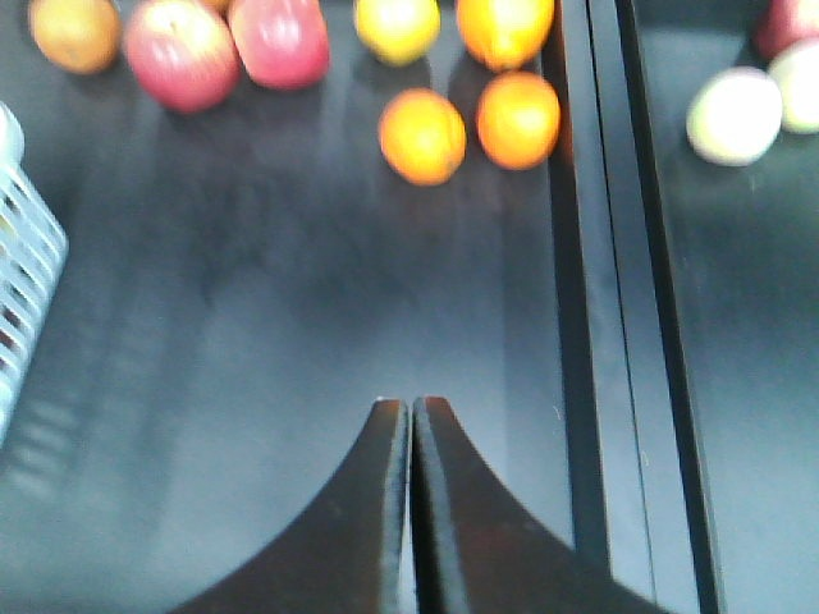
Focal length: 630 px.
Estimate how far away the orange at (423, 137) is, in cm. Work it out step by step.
Real span ≈ 8.1 cm
Edges: (389, 103), (455, 169)
Span in the image = √((455 − 389)² + (169 − 103)²) = 93 px
Depth = focal length × real span ÷ span in the image = 630 × 8.1 ÷ 93 = 54.9 cm
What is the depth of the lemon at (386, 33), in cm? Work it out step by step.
Real span ≈ 7.7 cm
Edges: (357, 33), (438, 33)
Span in the image = 438 − 357 = 81 px
Depth = focal length × real span ÷ span in the image = 630 × 7.7 ÷ 81 = 59.9 cm
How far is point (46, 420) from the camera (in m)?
0.474
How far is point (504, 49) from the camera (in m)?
0.601
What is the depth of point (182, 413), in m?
0.481
